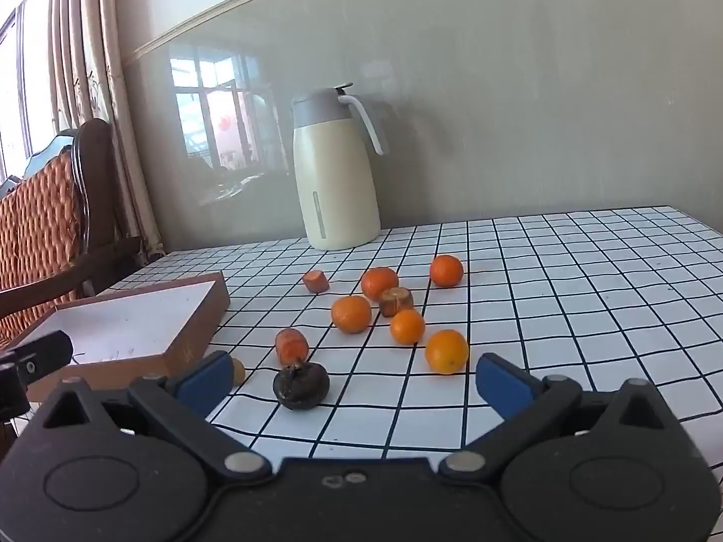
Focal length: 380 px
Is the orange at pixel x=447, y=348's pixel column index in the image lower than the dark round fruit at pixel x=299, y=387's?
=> no
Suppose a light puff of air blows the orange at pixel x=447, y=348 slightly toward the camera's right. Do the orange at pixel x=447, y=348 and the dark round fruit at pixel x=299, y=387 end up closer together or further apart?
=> further apart
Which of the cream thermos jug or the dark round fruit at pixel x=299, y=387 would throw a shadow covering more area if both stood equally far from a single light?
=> the cream thermos jug
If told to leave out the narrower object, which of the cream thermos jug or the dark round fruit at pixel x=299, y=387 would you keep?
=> the cream thermos jug
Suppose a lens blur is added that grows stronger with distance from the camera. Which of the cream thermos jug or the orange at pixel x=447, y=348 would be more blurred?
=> the cream thermos jug
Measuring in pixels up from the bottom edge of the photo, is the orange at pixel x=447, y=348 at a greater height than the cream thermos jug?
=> no
